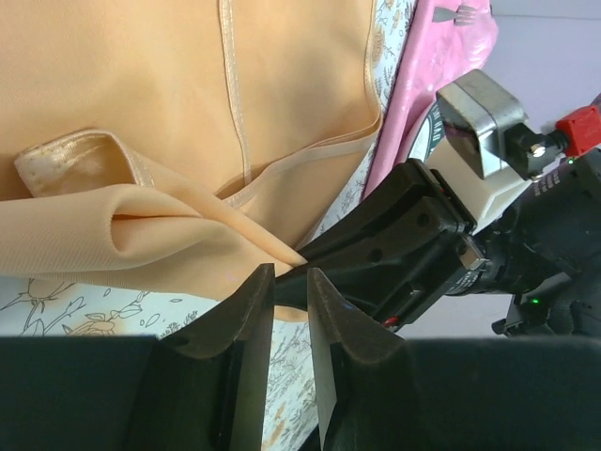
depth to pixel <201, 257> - 16.8 cm
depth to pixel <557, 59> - 62.5 cm
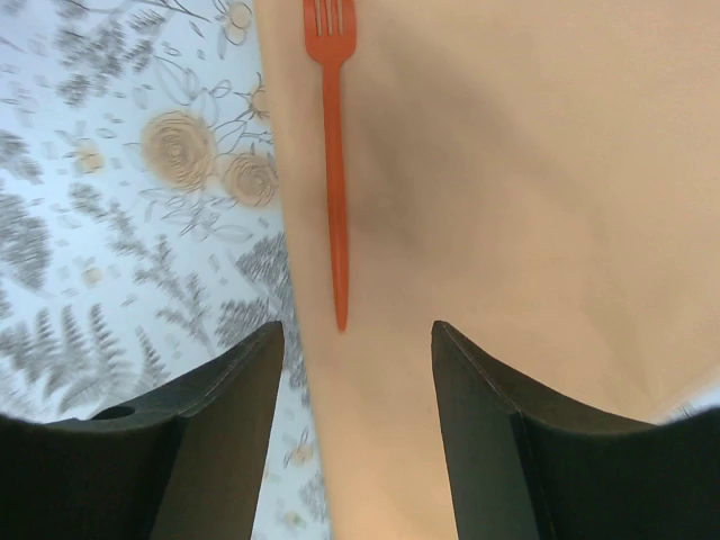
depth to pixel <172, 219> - 25.2 cm
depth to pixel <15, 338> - 29.6 cm
